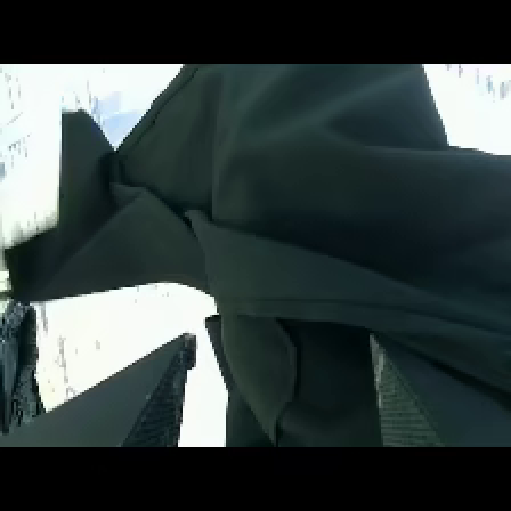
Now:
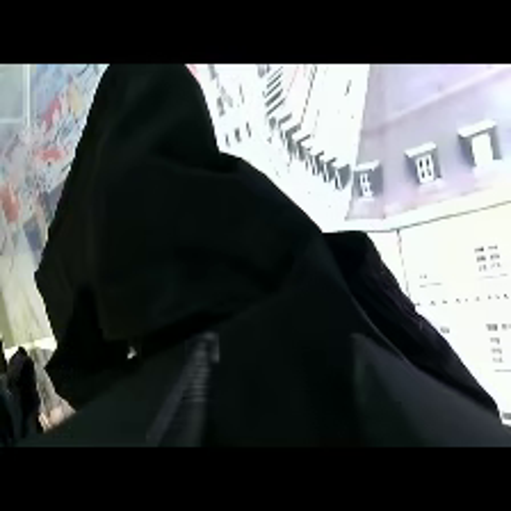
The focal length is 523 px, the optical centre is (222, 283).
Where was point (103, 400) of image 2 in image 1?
on the gripper
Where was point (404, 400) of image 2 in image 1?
on the gripper
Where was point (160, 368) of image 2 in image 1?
on the gripper
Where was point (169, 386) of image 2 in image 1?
on the gripper
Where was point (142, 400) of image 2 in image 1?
on the gripper
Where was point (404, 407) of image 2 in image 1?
on the gripper
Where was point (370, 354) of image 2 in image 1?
on the gripper
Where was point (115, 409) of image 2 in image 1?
on the gripper
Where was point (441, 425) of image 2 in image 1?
on the gripper
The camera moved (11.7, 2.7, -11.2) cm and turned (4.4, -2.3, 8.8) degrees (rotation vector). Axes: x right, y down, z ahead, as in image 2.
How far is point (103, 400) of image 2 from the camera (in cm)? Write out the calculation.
In image 1: it moves with the camera, so can't triangulate
Estimated depth ≈ 11.8 cm
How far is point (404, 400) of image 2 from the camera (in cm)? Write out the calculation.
In image 1: it moves with the camera, so can't triangulate
Estimated depth ≈ 11.9 cm
